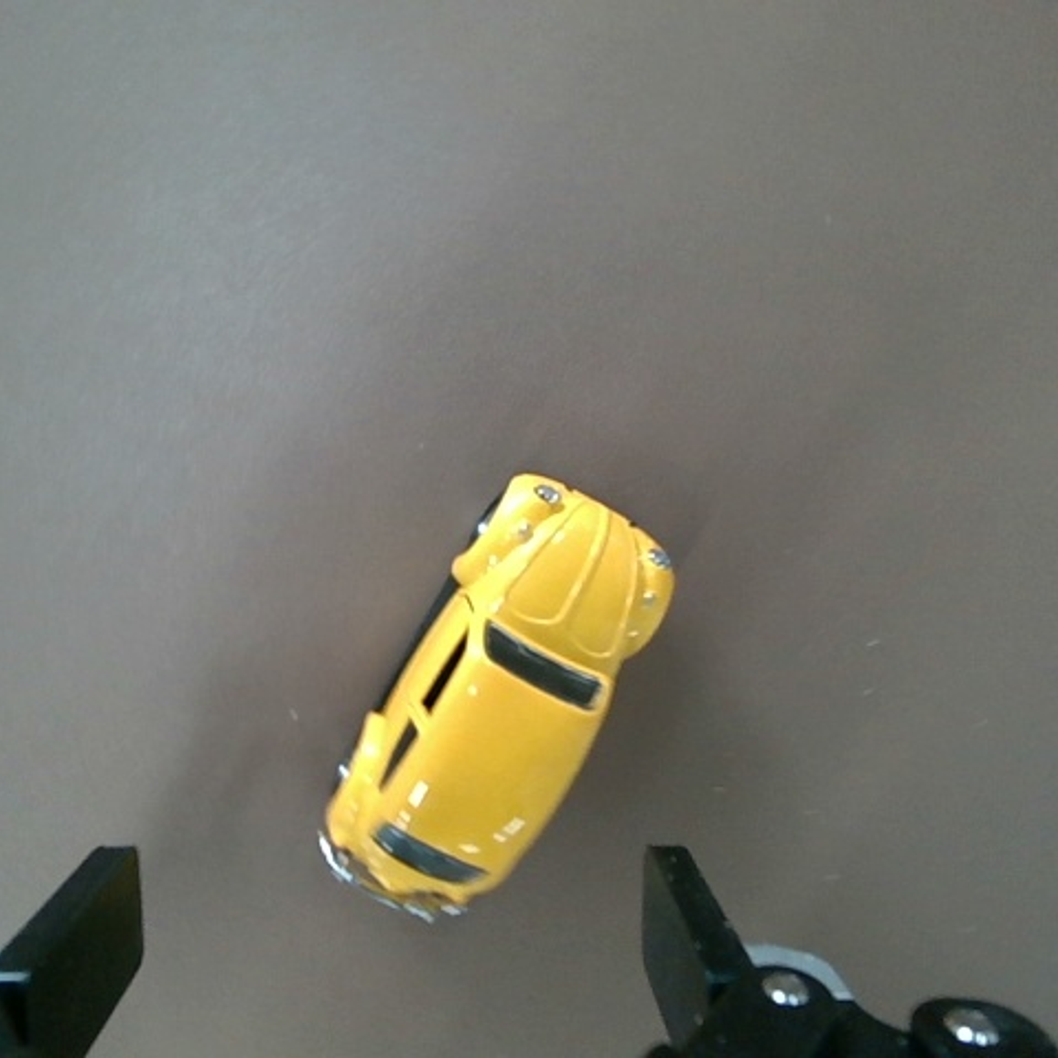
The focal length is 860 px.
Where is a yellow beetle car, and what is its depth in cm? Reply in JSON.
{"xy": [477, 737], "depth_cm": 17.7}
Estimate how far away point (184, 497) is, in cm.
20.0
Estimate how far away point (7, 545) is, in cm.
19.7
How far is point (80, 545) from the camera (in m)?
0.199
